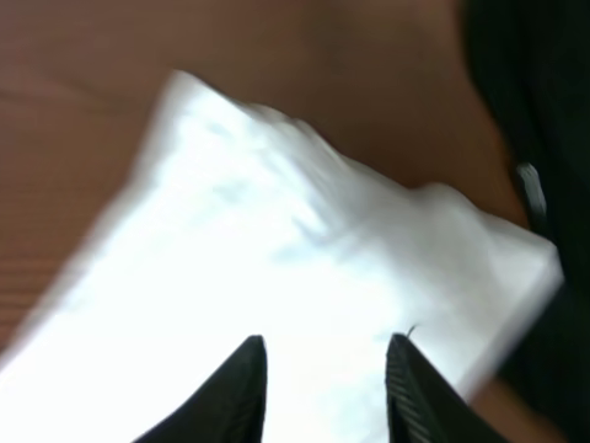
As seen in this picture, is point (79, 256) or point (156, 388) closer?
point (156, 388)

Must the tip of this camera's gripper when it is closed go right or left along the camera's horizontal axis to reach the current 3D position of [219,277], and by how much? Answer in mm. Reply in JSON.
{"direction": "left", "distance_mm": 69}

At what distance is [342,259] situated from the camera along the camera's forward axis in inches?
12.57

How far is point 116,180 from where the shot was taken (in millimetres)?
354

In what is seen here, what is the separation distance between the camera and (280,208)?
33.7 centimetres

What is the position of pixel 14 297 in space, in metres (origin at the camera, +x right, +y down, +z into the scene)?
(-0.223, 0.060, 0.334)

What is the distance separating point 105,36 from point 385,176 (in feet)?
0.959

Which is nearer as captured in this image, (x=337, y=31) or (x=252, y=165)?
(x=252, y=165)

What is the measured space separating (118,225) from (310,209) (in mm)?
161

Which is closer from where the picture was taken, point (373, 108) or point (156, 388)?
point (156, 388)

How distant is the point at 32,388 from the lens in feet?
1.044

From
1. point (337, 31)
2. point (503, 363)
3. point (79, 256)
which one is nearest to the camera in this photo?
point (503, 363)

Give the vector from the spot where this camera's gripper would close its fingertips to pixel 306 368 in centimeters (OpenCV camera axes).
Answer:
(0.2, 8.1, 22.0)

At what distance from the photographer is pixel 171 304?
0.330 metres

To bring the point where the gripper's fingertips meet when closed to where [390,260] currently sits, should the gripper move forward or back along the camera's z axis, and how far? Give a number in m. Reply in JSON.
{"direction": "forward", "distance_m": 0.217}

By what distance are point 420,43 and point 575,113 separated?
0.156 meters

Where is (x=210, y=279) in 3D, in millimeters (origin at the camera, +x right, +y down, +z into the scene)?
(-68, 48, 334)

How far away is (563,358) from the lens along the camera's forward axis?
30.1 centimetres

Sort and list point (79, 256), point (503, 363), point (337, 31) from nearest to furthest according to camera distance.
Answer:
point (503, 363) → point (79, 256) → point (337, 31)

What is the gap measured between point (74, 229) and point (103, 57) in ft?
0.532

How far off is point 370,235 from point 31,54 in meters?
0.349

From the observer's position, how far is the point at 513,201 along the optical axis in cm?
34.4

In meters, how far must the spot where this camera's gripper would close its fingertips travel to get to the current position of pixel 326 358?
0.233

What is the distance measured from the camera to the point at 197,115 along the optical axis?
36.6cm

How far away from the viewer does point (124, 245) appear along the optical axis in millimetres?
342

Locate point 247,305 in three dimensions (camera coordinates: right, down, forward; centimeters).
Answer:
(-3.8, 6.8, 32.7)

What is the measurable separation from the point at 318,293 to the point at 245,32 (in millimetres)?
256
